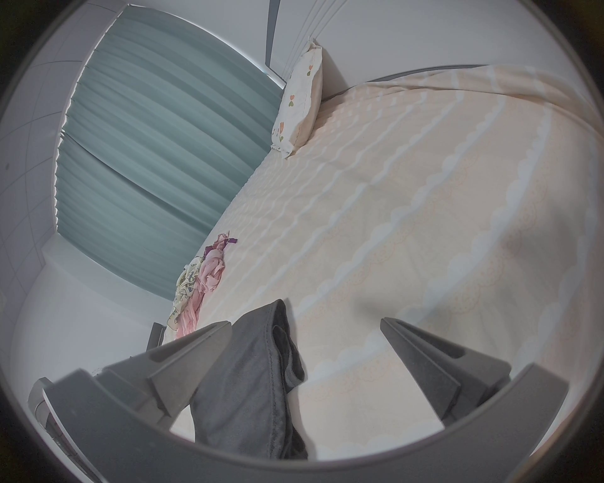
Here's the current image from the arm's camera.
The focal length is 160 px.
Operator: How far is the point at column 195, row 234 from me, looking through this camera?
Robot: Roughly 168.0 centimeters
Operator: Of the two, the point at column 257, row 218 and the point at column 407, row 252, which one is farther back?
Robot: The point at column 257, row 218
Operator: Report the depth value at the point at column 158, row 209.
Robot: Roughly 139.7 centimeters
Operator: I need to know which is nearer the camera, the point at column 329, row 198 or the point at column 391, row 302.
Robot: The point at column 391, row 302
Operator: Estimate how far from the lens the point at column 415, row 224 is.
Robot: Roughly 13.2 centimeters
